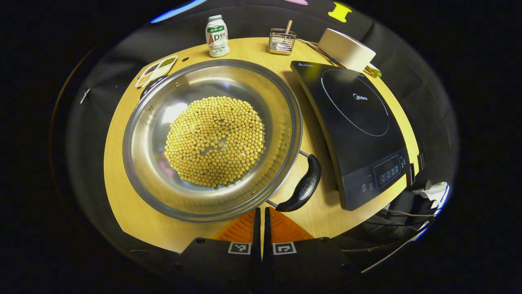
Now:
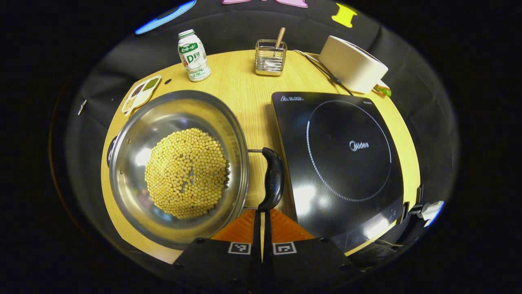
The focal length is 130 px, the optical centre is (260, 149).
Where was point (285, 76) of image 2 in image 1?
[294, 55]
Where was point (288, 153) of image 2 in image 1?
[312, 94]
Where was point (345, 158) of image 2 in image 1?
[351, 103]
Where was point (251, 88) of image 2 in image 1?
[268, 62]
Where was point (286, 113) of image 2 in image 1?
[305, 72]
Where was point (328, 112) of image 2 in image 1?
[333, 75]
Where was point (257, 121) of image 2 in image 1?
hidden
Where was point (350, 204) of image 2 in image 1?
[364, 134]
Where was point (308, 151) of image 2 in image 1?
[325, 94]
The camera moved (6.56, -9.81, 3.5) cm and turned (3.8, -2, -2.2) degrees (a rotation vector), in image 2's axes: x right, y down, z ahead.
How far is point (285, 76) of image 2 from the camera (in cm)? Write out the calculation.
Match in image 1: (294, 55)
Lens distortion: too large to triangulate
Depth by eye ≈ 29.6 cm
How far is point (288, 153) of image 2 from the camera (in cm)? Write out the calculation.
Match in image 1: (312, 94)
Lens distortion: too large to triangulate
Depth by eye ≈ 16.4 cm
